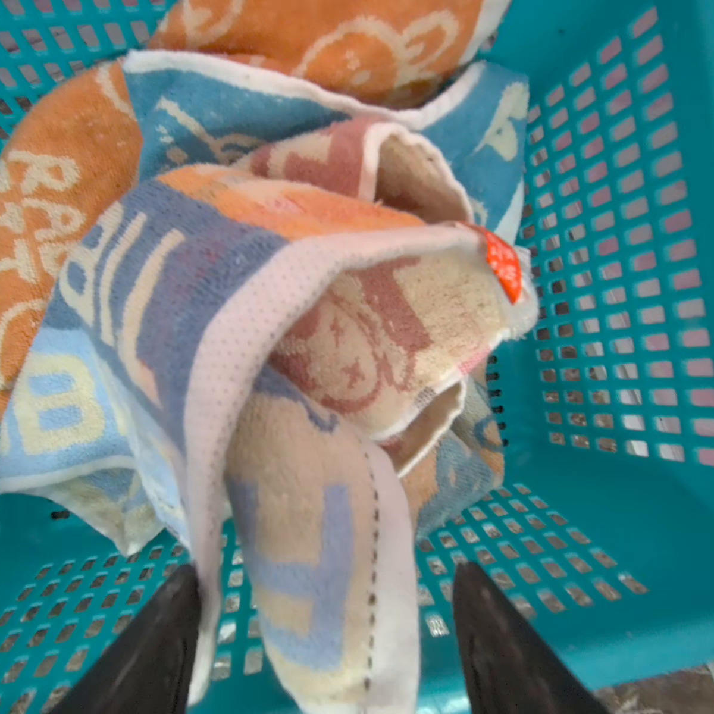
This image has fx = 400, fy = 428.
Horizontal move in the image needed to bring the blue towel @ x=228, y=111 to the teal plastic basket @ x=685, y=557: right.
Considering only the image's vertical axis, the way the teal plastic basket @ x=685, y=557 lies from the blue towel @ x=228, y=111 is down.
